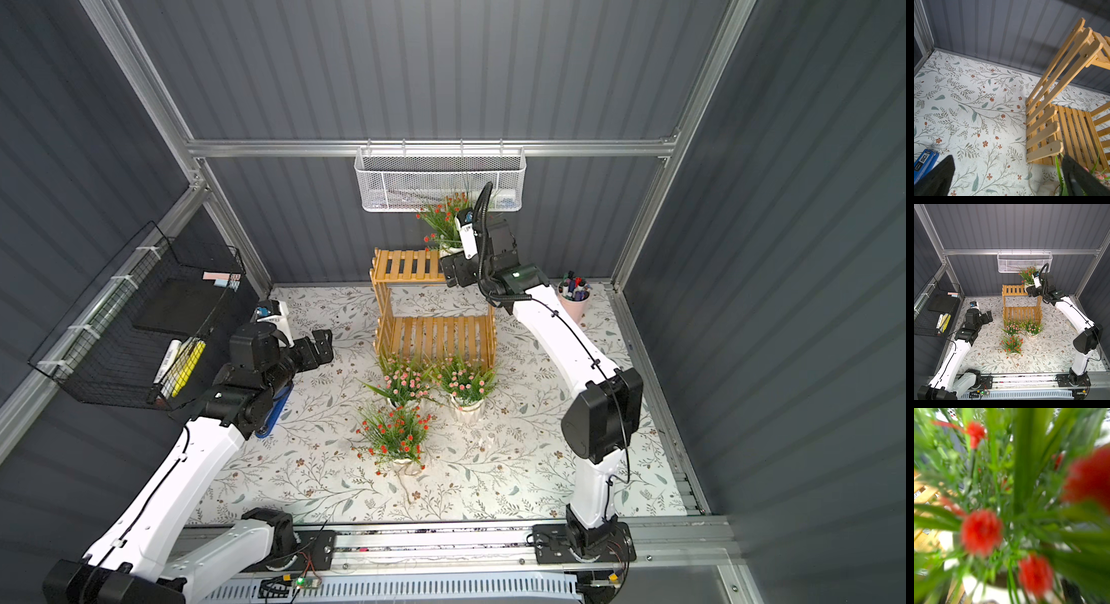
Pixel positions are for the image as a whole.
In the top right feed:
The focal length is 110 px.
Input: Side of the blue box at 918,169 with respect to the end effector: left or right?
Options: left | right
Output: left
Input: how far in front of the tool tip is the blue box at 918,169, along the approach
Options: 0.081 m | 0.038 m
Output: 0.081 m
